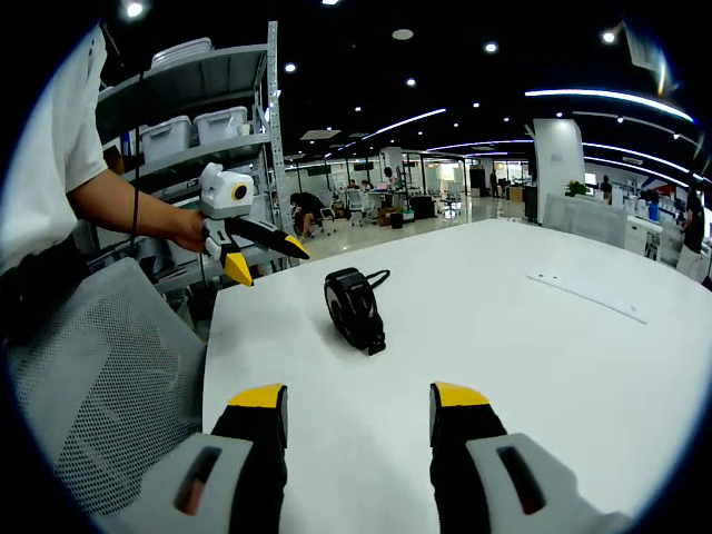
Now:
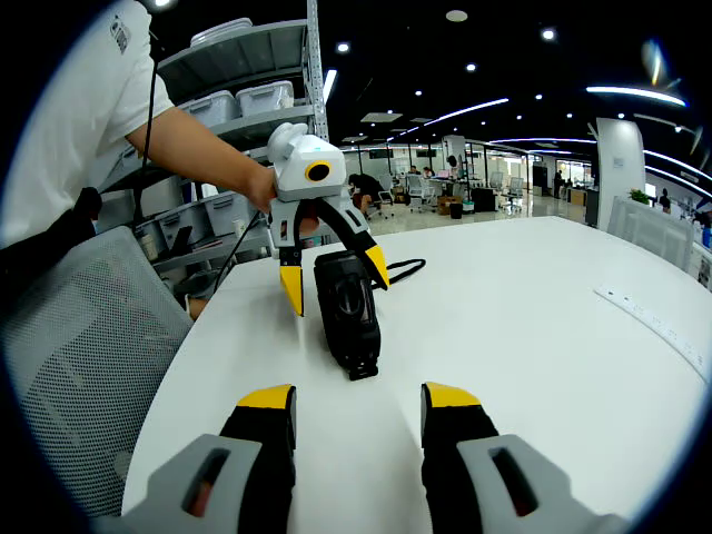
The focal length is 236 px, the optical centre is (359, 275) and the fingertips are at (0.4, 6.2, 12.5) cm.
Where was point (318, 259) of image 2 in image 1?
[330, 276]
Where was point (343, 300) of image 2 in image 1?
[358, 301]
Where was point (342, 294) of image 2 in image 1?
[357, 297]
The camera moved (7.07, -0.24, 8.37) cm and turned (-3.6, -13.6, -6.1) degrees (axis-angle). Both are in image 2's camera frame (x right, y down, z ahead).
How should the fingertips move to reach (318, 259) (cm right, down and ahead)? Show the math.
Same point in image 1: (330, 276)
Lens distortion: small
Corrected for the turn = (330, 276) rotated by (3.6, 13.6, 6.1) degrees = (387, 261)
Shift in x = 387 - 318 = 69 px
Pixels from centre = 387 - 359 = 28 px
Depth = (focal length × move right - pixels from centre × move ahead) / shift = (236 × 7.07 - 28 × 8.37) / 69 = (1668.52 - 234.36) / 69 = 1434.16 / 69 = 20.8 cm
Right of the camera = (x - centre x) × depth / focal length = (318 - 359) × 20.8 / 236 = -3.6 cm
Down from the camera = (y - centre y) × depth / focal length = (259 - 275) × 20.8 / 236 = -1.4 cm
Offset = (right, down, depth) - fingertips = (-3.6, -1.4, 20.8) - (0.4, 6.2, 12.5) = (-4.0, -7.6, 8.3) cm
Would closing now pinch that exact spot? no
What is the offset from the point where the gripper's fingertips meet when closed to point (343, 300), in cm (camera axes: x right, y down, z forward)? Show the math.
Same point in image 1: (358, 301)
Lens distortion: small
Corrected for the turn = (358, 301) rotated by (3.6, 13.6, 6.1) degrees = (413, 289)
Shift in x = 413 - 343 = 70 px
Pixels from centre = 413 - 359 = 54 px
Depth = (focal length × move right - pixels from centre × move ahead) / shift = (236 × 7.07 - 54 × 8.37) / 70 = (1668.52 - 451.98) / 70 = 1216.54 / 70 = 17.4 cm
Right of the camera = (x - centre x) × depth / focal length = (343 - 359) × 17.4 / 236 = -1.2 cm
Down from the camera = (y - centre y) × depth / focal length = (300 - 275) × 17.4 / 236 = 1.8 cm
Offset = (right, down, depth) - fingertips = (-1.2, 1.8, 17.4) - (0.4, 6.2, 12.5) = (-1.6, -4.4, 4.9) cm
Would closing now pinch that exact spot? no
